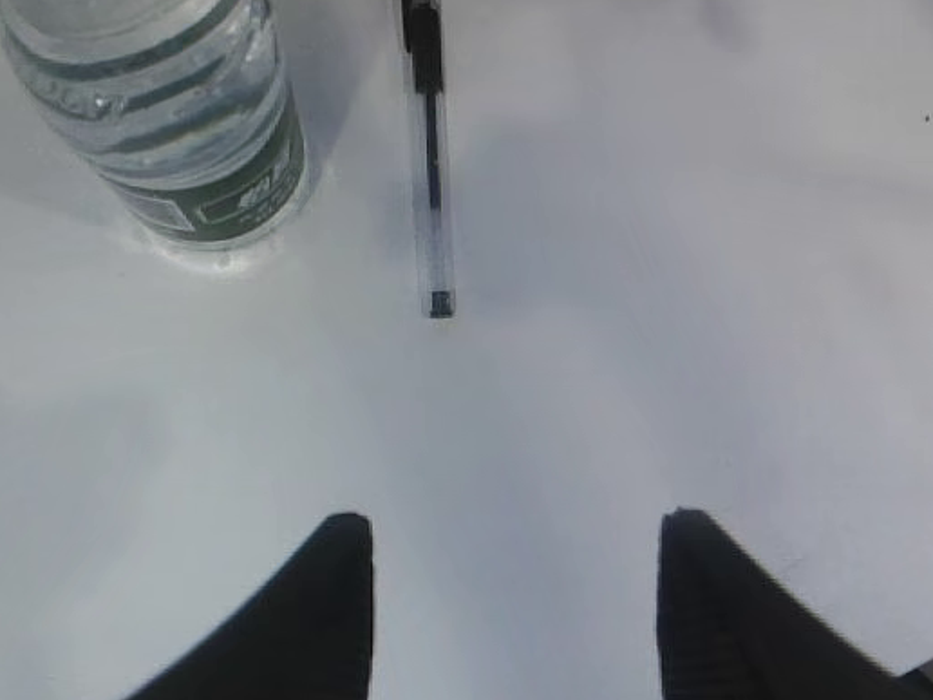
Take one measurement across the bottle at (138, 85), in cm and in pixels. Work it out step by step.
Physical span ~ 5.5 cm
Opposite edges: (41, 108), (280, 53)
Span in pixels = sqrt((280 - 41)**2 + (108 - 53)**2) = 245 px
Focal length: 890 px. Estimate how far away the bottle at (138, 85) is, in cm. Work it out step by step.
Distance from the camera = focal length * physical span / span in pixels = 890 * 5.5 / 245 = 20.0 cm
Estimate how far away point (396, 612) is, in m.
0.300
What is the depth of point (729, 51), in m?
0.349
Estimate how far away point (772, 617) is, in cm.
8.9
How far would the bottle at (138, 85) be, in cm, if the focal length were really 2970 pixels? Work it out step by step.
Distance from the camera = focal length * physical span / span in pixels = 2970 * 5.5 / 245 = 66.7 cm
